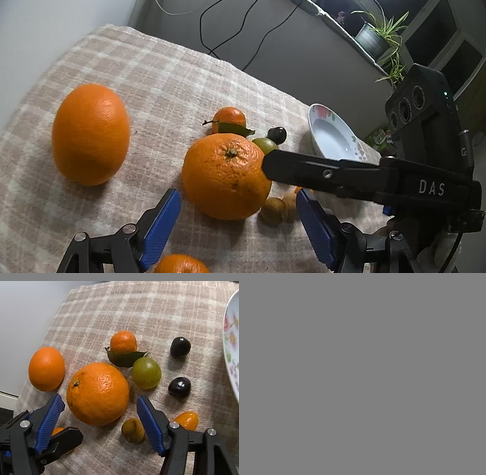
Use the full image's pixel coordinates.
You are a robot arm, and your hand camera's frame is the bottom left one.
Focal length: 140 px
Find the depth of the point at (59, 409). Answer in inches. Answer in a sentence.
From the lens, the point at (59, 409) is about 4.2 in away.
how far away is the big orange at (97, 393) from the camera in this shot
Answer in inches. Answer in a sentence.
The depth of the big orange at (97, 393) is 5.3 in.
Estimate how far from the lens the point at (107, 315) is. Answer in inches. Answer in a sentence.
In this image, the depth of the point at (107, 315) is roughly 9.0 in.
